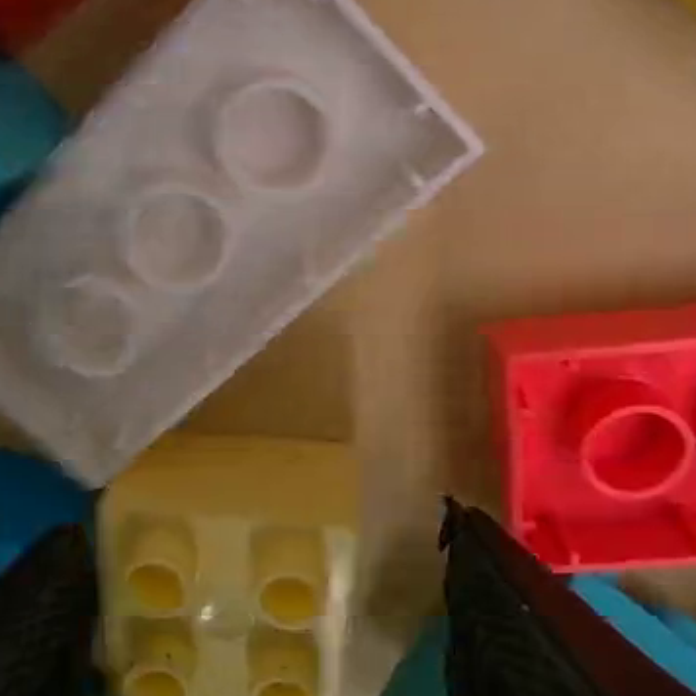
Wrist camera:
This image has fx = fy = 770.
If you swept your gaze across the photo from one side edge to the other, which edge, right or left, should you start from to reach the small yellow block at (227, 562) as late as possible?
a. right
b. left
a
Which border of the frame, right or left, lies furthest from the long white block at (212, 204)?
a. left
b. right
b
